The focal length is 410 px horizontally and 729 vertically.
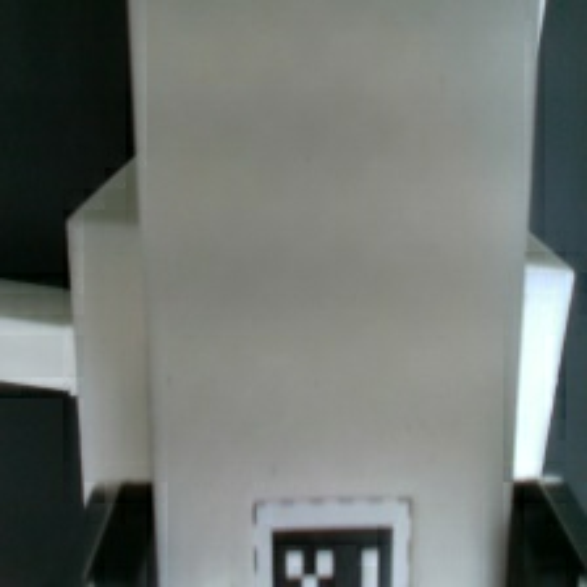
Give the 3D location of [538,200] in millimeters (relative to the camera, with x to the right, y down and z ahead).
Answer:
(136, -28, 234)

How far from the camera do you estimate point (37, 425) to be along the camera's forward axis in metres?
0.244

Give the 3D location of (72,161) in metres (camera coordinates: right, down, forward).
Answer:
(-0.120, -0.038, 0.222)

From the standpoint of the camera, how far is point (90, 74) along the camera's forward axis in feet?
0.704

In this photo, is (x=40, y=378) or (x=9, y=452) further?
(x=9, y=452)

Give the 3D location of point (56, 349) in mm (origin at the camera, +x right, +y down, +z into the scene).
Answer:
(-121, 17, 209)

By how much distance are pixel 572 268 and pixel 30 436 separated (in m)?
0.324

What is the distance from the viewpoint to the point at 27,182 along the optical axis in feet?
0.731

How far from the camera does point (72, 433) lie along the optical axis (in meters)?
0.246

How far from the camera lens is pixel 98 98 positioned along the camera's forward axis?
0.711ft

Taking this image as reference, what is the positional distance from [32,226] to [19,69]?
47 millimetres

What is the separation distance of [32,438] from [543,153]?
0.308 metres

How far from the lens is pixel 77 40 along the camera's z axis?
21.1cm

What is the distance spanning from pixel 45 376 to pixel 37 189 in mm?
58

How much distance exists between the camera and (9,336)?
207mm

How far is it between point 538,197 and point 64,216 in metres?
0.263

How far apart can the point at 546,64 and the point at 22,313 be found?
0.929 feet

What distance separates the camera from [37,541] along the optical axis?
258 millimetres

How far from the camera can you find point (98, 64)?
0.701 feet

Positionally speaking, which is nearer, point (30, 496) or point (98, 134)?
point (98, 134)
